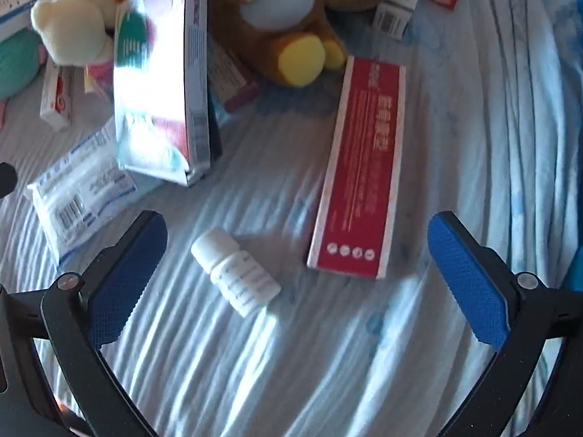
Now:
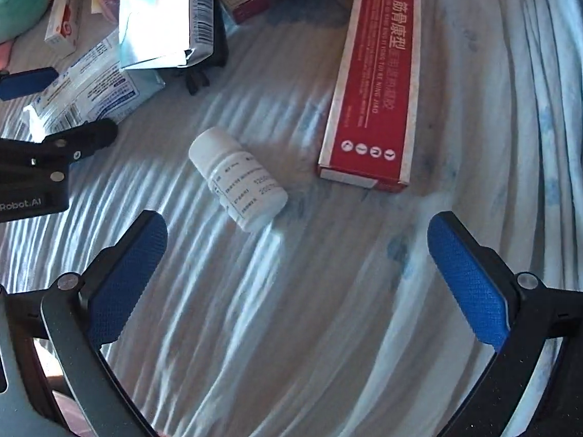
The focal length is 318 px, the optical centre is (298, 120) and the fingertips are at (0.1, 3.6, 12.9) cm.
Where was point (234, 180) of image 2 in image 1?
[234, 280]
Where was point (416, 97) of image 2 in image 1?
[395, 196]
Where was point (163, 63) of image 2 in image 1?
[163, 174]
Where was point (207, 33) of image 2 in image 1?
[204, 152]
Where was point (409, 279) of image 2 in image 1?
[385, 350]
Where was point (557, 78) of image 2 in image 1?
[532, 158]
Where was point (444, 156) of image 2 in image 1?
[419, 246]
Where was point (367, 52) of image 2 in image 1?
[352, 155]
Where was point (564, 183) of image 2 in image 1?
[529, 263]
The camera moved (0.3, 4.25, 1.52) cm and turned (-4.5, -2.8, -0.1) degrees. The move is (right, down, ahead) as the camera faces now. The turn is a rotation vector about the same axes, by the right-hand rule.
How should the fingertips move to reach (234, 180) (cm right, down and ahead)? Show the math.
In image 1: (234, 280)
Lens distortion: too large to triangulate
Depth by eye ≈ 13.7 cm
Right of the camera = (x - centre x) * depth / focal length = (234 - 298) * 13.7 / 318 = -2.8 cm
Down from the camera = (y - centre y) * depth / focal length = (180 - 120) * 13.7 / 318 = 2.6 cm
From the fingertips = (right, down, depth) - fingertips = (-2.8, 2.6, 13.7) - (0.1, 3.6, 12.9) = (-2.9, -1.0, 0.8) cm
Between the fingers? maybe
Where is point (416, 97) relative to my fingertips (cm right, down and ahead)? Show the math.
In image 1: (395, 196)
Lens distortion: too large to triangulate
Depth by eye ≈ 15.3 cm
Right of the camera ≈ 6.0 cm
Down from the camera ≈ -1.2 cm
From the fingertips = (right, down, depth) - fingertips = (6.0, -1.2, 15.3) - (0.1, 3.6, 12.9) = (5.9, -4.8, 2.4) cm
Between the fingers? no
